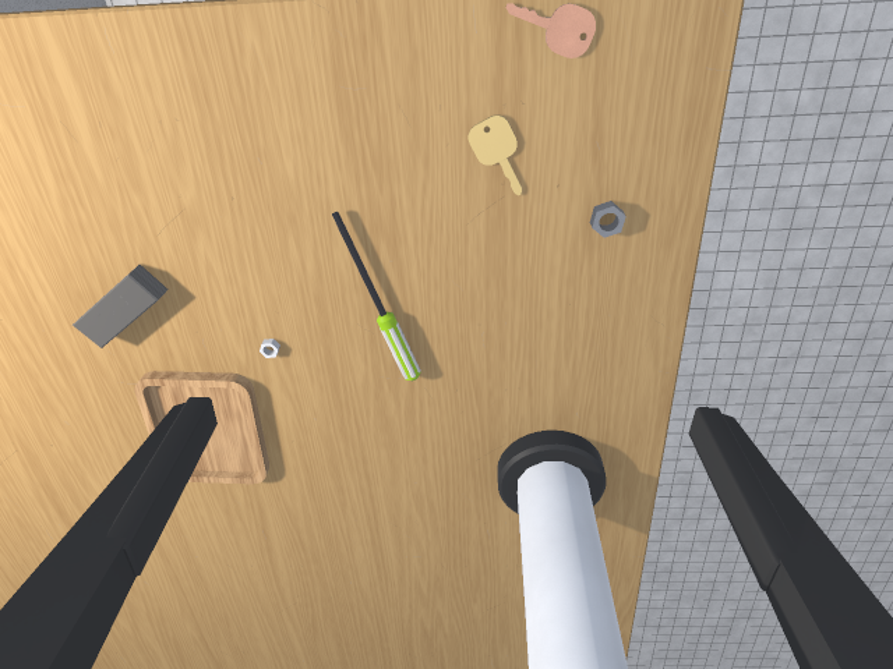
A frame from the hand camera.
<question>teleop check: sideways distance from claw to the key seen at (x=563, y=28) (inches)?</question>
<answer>2.3 in to the right, more or less.</answer>
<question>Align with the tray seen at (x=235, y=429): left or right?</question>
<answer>I'd say left.</answer>
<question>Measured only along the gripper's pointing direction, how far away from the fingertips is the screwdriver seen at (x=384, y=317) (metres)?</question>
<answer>That'd be 0.274 m.</answer>
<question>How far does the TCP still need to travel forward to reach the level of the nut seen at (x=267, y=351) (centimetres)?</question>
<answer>About 28.4 cm along the axis.</answer>
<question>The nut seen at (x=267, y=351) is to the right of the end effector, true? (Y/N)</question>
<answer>N</answer>
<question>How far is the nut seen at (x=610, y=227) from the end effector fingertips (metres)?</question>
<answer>About 0.303 m straight-line.</answer>
